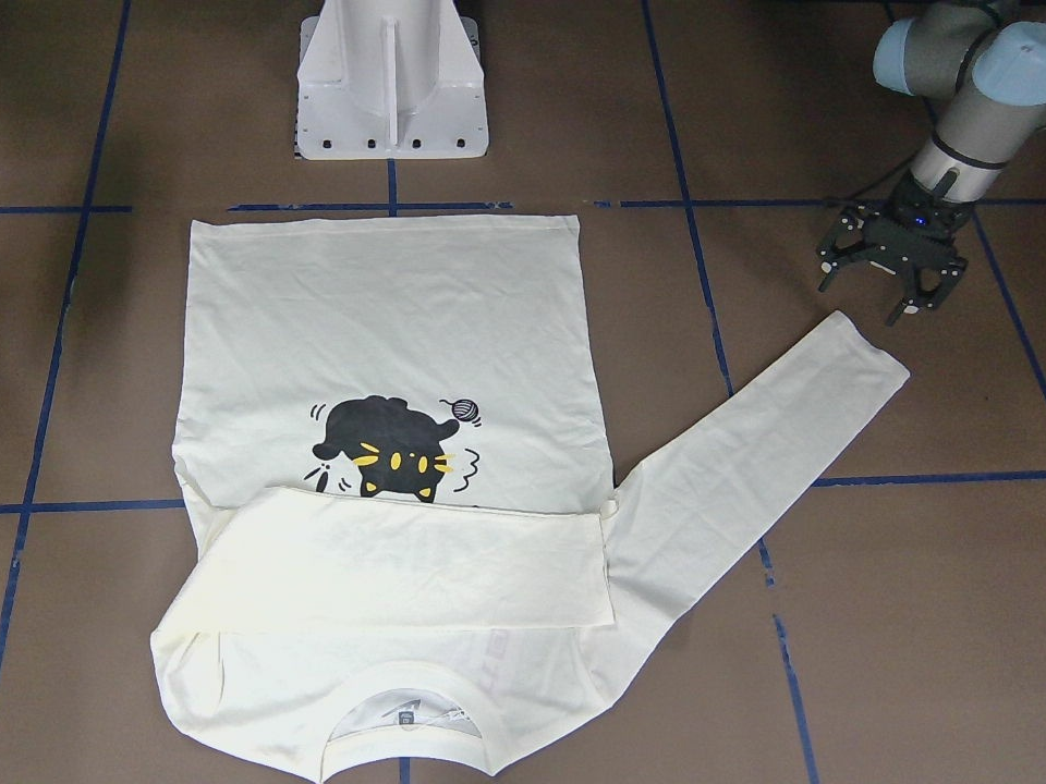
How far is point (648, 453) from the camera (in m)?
0.866
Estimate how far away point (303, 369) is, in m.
0.889
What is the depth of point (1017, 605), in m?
0.813
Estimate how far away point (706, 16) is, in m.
1.184
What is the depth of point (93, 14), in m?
1.120
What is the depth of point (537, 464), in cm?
85.3
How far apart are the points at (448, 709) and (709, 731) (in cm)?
26.1
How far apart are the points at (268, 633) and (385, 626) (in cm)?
11.8
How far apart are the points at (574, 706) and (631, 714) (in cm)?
5.8
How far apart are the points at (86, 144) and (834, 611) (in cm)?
108.6
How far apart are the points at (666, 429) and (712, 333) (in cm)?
15.0
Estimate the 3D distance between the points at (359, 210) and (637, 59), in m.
0.500
